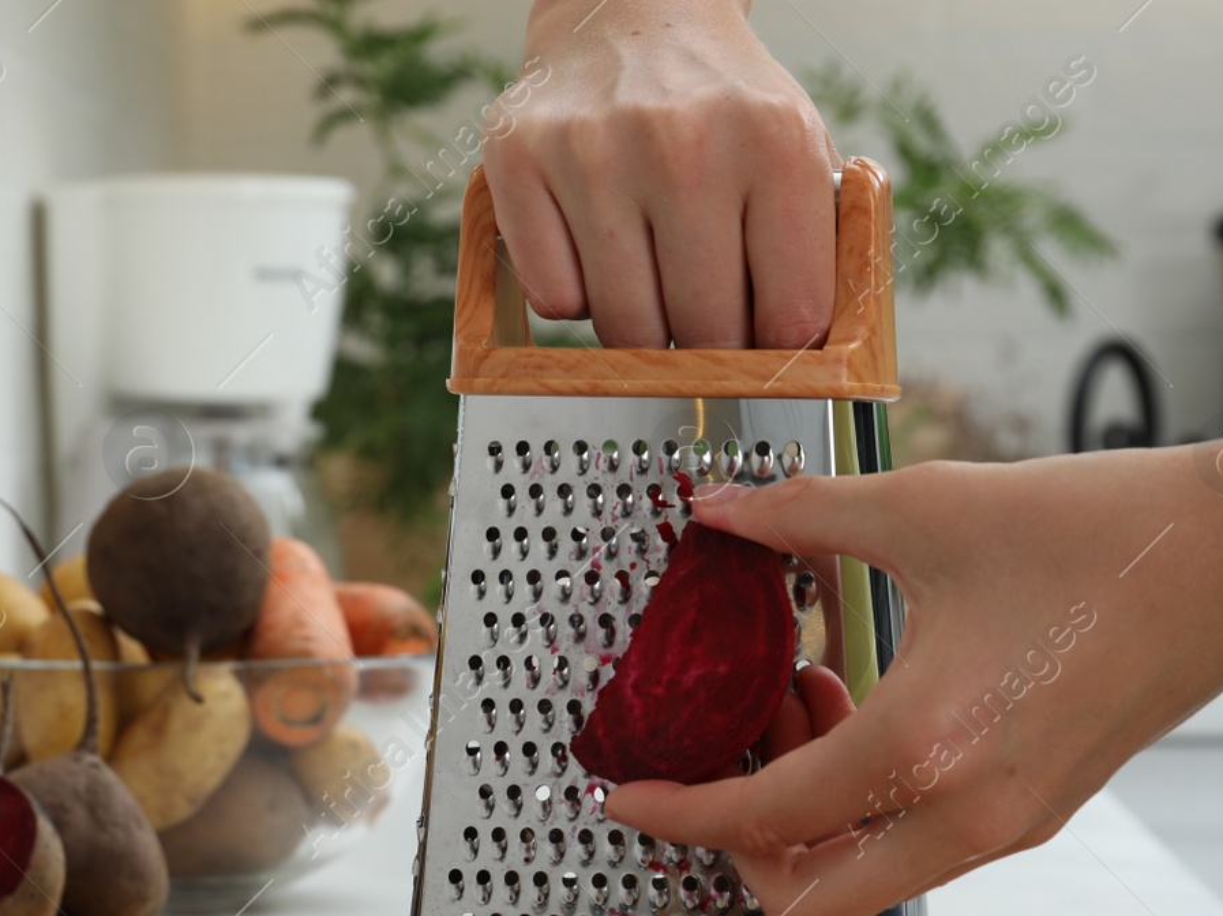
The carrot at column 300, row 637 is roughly 1.5 inches across.
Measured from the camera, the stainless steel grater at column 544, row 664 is 32.7 inches away.
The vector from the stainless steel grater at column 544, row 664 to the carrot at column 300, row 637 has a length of 11.7 inches.
